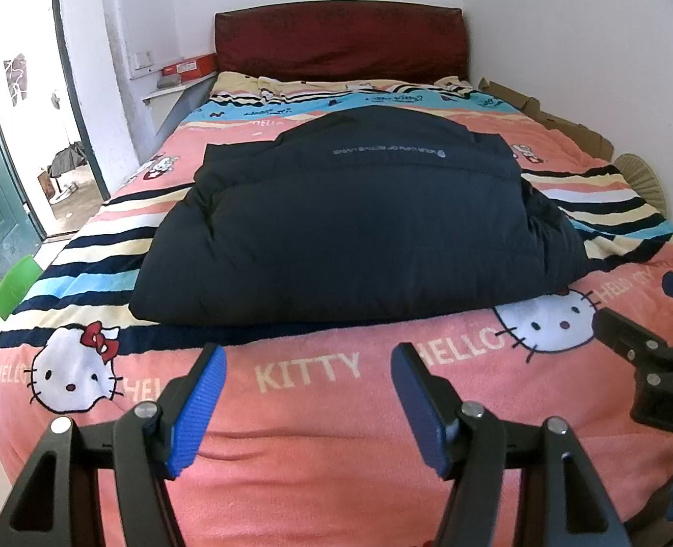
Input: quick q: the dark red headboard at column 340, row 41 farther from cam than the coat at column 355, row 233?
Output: Yes
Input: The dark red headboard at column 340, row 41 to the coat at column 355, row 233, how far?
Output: Around 62.1 inches
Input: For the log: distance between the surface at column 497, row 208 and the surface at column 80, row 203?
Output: Around 98.4 inches
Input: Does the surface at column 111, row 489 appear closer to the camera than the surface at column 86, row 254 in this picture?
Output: Yes
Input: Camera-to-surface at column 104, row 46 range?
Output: Around 29.1 inches
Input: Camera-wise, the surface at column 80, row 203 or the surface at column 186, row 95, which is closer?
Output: The surface at column 186, row 95
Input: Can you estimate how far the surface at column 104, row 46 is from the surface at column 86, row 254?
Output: Around 41.3 inches
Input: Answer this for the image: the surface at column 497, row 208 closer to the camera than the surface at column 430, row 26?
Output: Yes
